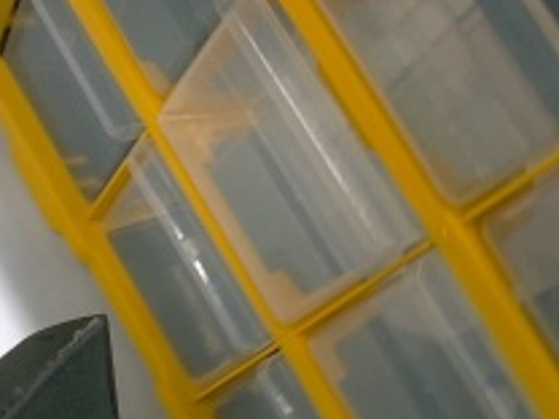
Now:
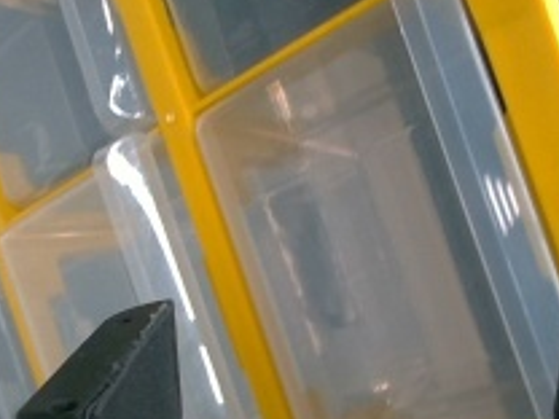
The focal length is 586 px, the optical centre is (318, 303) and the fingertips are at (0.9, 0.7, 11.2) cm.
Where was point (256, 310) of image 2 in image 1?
[369, 84]
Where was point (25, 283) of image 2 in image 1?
[183, 151]
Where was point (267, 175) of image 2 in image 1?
out of view
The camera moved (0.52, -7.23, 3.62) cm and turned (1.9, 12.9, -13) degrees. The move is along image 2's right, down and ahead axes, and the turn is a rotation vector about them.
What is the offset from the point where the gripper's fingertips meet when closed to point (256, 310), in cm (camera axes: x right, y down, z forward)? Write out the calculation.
Same point in image 1: (369, 84)
Lens distortion: small
With the camera's turn undone = (369, 84) rotated by (-1.9, -12.9, 13) degrees = (283, 108)
Parallax in y = 108 - 310 = -202 px
Pixels from centre = 108 - 303 = -195 px
Depth = (focal length * move down - pixels from centre * move ahead) / parallax = (586 * (-7.23) - (-195) * 3.62) / (-202) = (-4236.78 - (-705.9)) / (-202) = -3530.88 / (-202) = 17.5 cm
Right of the camera = (x - centre x) * depth / focal length = (256 - 318) * 17.5 / 586 = -1.9 cm
Down from the camera = (y - centre y) * depth / focal length = (310 - 303) * 17.5 / 586 = 0.2 cm
Offset = (right, down, depth) - fingertips = (-1.9, 0.2, 17.5) - (0.9, 0.7, 11.2) = (-2.8, -0.5, 6.3) cm
Between the fingers? no
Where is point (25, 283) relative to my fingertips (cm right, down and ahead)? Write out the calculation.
Same point in image 1: (183, 151)
Lens distortion: small
With the camera's turn undone = (183, 151) rotated by (-1.9, -12.9, 13) degrees = (77, 117)
Parallax in y = 117 - 283 = -166 px
Pixels from centre = 117 - 303 = -186 px
Depth = (focal length * move down - pixels from centre * move ahead) / parallax = (586 * (-7.23) - (-186) * 3.62) / (-166) = (-4236.78 - (-673.32)) / (-166) = -3563.46 / (-166) = 21.5 cm
Right of the camera = (x - centre x) * depth / focal length = (25 - 318) * 21.5 / 586 = -10.8 cm
Down from the camera = (y - centre y) * depth / focal length = (283 - 303) * 21.5 / 586 = -0.7 cm
Offset = (right, down, depth) - fingertips = (-10.8, -0.7, 21.5) - (0.9, 0.7, 11.2) = (-11.7, -1.4, 10.3) cm
Between the fingers? no
